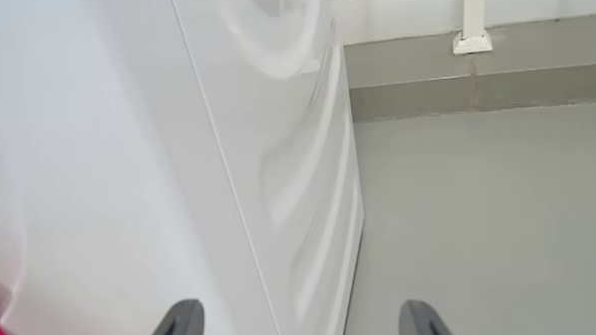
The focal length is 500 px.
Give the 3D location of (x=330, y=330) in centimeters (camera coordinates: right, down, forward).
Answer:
(3.2, 16.5, 48.5)

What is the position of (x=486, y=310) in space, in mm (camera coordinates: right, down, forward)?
(215, 163, 553)

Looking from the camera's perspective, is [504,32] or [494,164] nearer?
[494,164]

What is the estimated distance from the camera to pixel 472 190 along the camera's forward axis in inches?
29.32

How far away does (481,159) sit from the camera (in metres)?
0.801

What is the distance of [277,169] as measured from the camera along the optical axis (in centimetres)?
34.0

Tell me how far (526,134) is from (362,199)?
323 mm

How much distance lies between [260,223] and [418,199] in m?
0.489

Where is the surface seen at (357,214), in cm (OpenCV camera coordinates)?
(7.9, 6.5, 66.8)

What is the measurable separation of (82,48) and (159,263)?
0.106 metres

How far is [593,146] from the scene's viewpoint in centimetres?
77.5

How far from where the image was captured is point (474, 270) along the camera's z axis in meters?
0.609

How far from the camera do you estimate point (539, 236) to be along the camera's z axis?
63.7 cm

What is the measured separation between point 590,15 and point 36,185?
1.085 m

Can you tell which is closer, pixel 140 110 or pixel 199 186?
pixel 140 110

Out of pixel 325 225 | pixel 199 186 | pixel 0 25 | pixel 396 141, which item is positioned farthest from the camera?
pixel 396 141

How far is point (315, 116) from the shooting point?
1.474 feet

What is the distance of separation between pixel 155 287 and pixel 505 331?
425 millimetres

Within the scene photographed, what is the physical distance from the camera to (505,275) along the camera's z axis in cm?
59.3

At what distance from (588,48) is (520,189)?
0.349 meters

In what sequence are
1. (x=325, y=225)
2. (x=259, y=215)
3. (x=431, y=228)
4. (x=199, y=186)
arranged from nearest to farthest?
(x=199, y=186) → (x=259, y=215) → (x=325, y=225) → (x=431, y=228)

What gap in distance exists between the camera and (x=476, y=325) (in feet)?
1.767
